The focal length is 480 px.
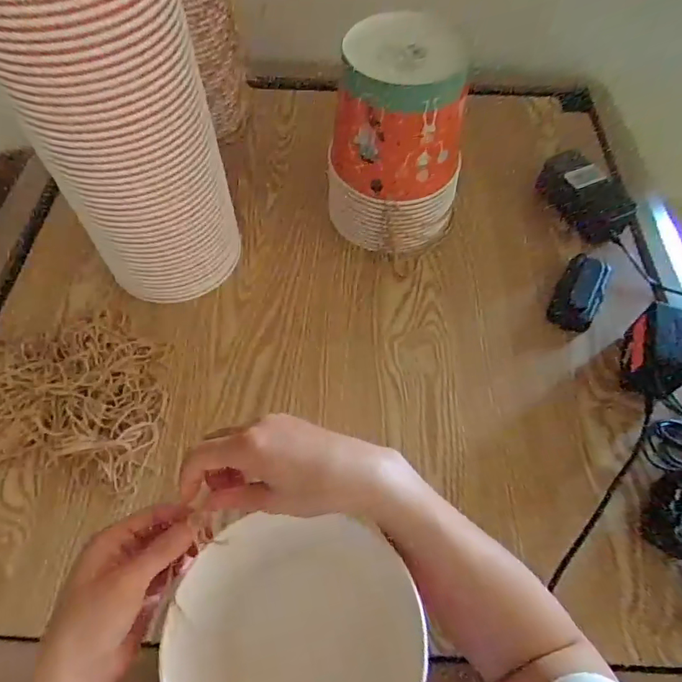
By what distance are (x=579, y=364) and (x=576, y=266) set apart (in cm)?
13.3

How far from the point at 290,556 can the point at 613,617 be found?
29.1 centimetres

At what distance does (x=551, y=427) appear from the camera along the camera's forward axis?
50.8 cm

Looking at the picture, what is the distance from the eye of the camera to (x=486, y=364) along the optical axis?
54.2cm

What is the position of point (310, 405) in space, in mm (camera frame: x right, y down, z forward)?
(-33, 70, 519)

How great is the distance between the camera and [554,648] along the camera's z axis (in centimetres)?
33.8

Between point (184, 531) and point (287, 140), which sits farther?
point (287, 140)

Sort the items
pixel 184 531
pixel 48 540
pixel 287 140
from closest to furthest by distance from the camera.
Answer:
pixel 184 531 → pixel 48 540 → pixel 287 140

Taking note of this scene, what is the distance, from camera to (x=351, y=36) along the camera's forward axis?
19.61 inches

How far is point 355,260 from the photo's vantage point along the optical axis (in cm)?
62.3

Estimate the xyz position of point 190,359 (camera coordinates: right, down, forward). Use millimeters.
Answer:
(-168, 21, 540)

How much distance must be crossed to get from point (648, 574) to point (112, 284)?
0.645m

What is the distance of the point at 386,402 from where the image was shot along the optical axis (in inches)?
20.62

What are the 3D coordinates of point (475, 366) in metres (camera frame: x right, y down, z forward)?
(0.150, 0.028, 0.539)

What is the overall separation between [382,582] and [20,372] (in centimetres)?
40.9

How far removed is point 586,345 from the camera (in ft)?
1.855

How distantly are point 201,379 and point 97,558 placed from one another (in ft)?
0.790

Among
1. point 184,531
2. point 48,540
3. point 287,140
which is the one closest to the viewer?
point 184,531

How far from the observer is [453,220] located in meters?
0.653

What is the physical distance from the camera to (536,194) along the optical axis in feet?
2.282

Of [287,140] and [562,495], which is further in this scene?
[287,140]

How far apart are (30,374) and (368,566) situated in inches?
15.10
